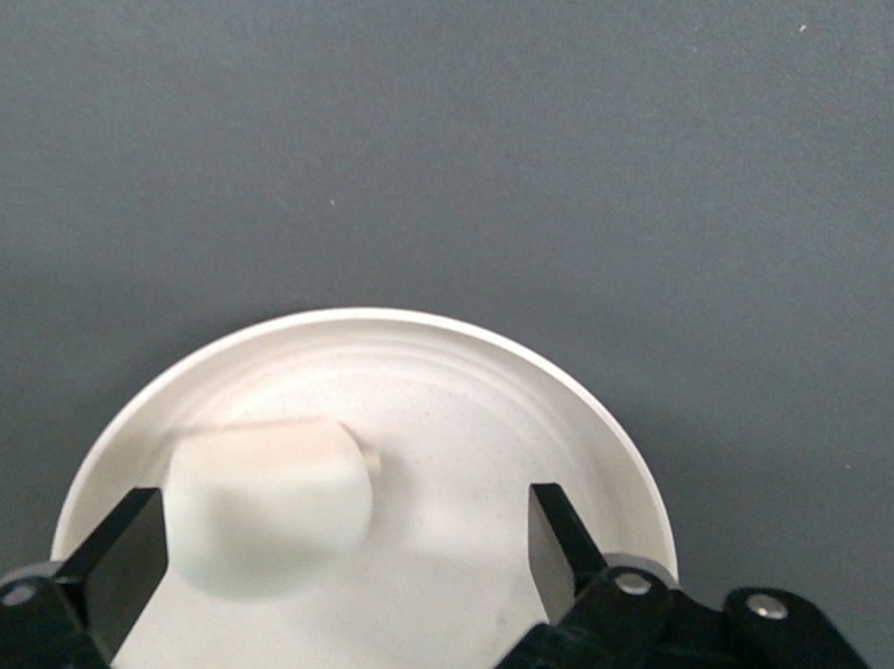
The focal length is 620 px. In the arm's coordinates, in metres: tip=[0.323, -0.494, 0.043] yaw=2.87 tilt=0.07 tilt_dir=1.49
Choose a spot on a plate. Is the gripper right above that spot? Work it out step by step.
Plate: pixel (482, 413)
Where the gripper would land: (355, 461)
Gap right in the picture ~ 0.043 m
Gap up in the picture ~ 0.014 m
Picture right, in the arm's axes = (cos(yaw), sin(yaw)) = (cos(2.87), sin(2.87)) = (-0.963, 0.268)
Picture up, in the arm's axes = (-sin(yaw), cos(yaw)) = (-0.268, -0.963)
Move = gap right * picture right + gap up * picture up = 0.043 * (-0.963, 0.268) + 0.014 * (-0.268, -0.963) = (-0.045, -0.002) m
New position = tip + move = (0.323, -0.494) + (-0.045, -0.002) = (0.278, -0.496) m
Length of the move = sqrt((-0.045)**2 + (-0.002)**2) = 0.045 m
Lined up (within 0.02 m)? 0.045 >= 0.02, so no
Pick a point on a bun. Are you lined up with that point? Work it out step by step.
Bun: pixel (272, 504)
Where the gripper would land: (355, 461)
Gap right in the picture ~ -0.027 m
Gap up in the picture ~ -0.012 m
Picture right, in the arm's axes = (cos(yaw), sin(yaw)) = (cos(2.87), sin(2.87)) = (-0.963, 0.268)
Picture up, in the arm's axes = (-sin(yaw), cos(yaw)) = (-0.268, -0.963)
Move = gap right * picture right + gap up * picture up = -0.027 * (-0.963, 0.268) + (-0.012) * (-0.268, -0.963) = (0.029, 0.004) m
New position = tip + move = (0.323, -0.494) + (0.029, 0.004) = (0.352, -0.490) m
Length of the move = sqrt(0.029**2 + 0.004**2) = 0.029 m
Lined up (within 0.02 m)? 0.029 >= 0.02, so no
